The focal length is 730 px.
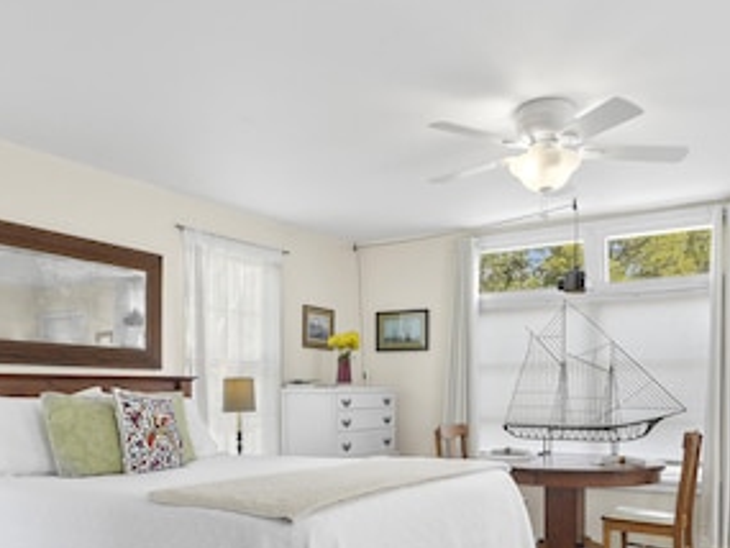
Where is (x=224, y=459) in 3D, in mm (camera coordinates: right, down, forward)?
(-708, 950, 3589)

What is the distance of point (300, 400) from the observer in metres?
4.93

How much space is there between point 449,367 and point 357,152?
7.12 feet

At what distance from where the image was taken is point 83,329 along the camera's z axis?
3887mm

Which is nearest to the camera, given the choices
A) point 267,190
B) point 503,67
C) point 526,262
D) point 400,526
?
point 400,526

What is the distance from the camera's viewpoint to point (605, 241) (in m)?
5.12

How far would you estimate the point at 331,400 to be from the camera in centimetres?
493

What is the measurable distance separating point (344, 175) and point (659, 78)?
1.79 m

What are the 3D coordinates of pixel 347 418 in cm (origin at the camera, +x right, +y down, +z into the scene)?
(-12, 103, 497)

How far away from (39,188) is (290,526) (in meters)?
2.60

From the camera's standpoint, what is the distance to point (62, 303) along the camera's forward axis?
3819mm

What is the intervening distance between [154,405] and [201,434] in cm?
54

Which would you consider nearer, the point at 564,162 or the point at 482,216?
the point at 564,162

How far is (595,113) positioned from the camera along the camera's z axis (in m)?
2.80

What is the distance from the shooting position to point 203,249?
15.3ft

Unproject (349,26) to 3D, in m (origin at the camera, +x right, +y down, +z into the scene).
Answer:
(-0.05, -0.79, 2.63)

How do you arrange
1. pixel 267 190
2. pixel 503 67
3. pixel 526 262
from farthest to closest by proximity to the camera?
pixel 526 262, pixel 267 190, pixel 503 67

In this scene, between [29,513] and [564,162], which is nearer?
[29,513]

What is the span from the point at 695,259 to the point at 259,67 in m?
3.21

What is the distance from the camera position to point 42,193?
151 inches

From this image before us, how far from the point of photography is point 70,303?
3850 millimetres

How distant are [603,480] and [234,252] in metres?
2.69

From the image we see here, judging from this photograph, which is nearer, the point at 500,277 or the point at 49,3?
the point at 49,3
